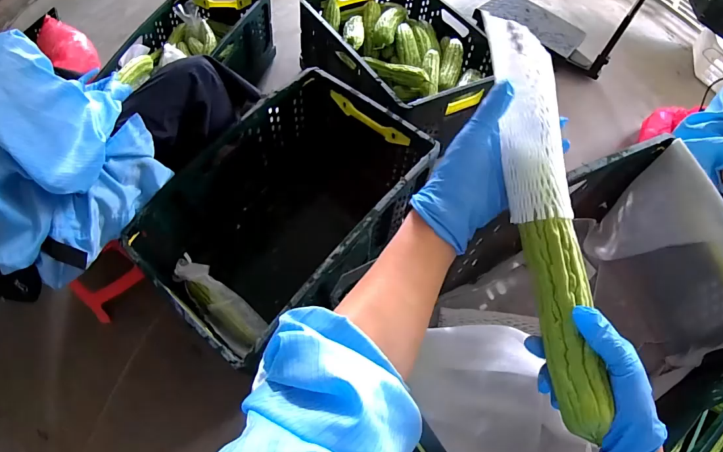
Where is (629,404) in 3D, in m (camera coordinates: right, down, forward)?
(0.212, 0.141, 0.249)

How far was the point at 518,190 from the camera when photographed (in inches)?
13.55

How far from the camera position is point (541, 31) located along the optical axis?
1.375 m

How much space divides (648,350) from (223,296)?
975 millimetres

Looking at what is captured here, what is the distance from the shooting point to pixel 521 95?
13.87 inches

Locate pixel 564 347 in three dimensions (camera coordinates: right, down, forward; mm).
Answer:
(162, 97, 286)

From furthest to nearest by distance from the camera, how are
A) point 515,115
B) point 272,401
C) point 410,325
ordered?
point 515,115, point 410,325, point 272,401

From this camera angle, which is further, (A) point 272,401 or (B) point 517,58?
(B) point 517,58

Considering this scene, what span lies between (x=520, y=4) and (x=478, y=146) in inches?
62.16

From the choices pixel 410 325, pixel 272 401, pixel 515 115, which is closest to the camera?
pixel 272 401

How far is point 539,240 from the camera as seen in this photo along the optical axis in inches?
12.71

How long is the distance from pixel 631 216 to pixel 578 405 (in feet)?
1.498

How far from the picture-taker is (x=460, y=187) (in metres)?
0.348

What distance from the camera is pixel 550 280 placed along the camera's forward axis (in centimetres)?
31.0

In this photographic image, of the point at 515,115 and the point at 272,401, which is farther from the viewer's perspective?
the point at 515,115

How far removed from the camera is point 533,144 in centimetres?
34.2

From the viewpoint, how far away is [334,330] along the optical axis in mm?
292

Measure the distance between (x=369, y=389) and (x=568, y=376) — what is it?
0.163m

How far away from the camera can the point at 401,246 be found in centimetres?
34.4

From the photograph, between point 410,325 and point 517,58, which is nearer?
point 410,325

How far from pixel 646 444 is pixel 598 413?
6.1cm

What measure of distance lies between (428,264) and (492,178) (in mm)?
103

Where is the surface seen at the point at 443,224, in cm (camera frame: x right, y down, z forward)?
(7.0, -0.2, 34.7)
